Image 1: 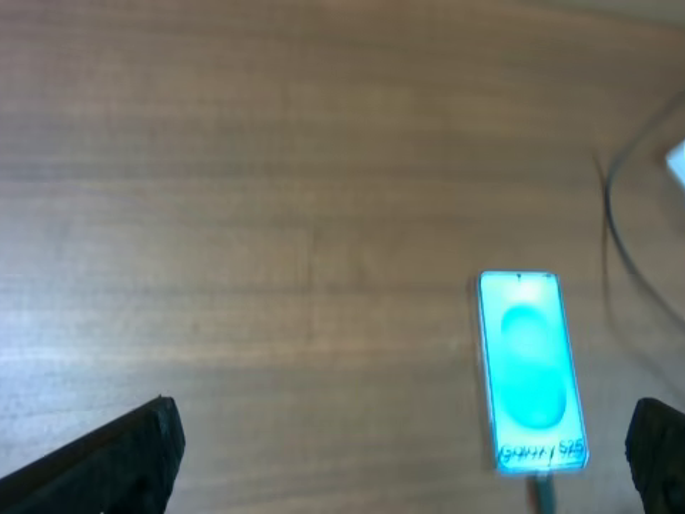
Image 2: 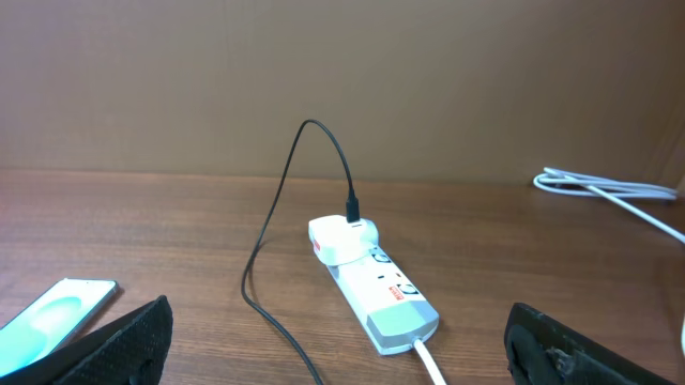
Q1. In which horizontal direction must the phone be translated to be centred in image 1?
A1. Left.

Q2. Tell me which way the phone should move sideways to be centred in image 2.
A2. Right.

